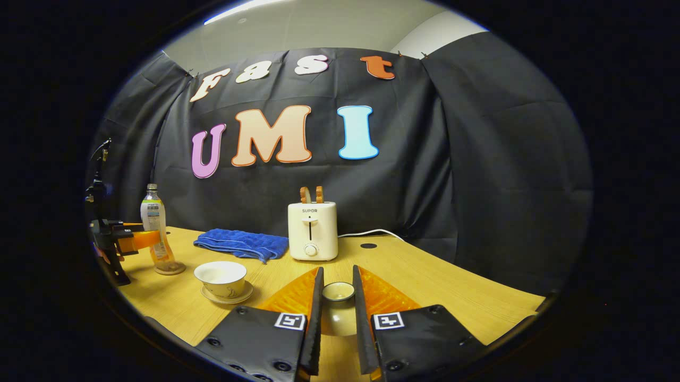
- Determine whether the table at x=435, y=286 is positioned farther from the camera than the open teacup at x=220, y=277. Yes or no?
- yes
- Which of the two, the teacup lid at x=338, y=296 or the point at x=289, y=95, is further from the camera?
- It would be the point at x=289, y=95.
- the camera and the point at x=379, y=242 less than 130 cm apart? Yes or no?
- yes
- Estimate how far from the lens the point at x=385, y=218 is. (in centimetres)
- That's 79.3 cm.
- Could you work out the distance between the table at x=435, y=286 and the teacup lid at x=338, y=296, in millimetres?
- Estimated: 274 mm.
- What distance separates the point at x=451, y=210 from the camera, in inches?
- It's about 27.7 in away.
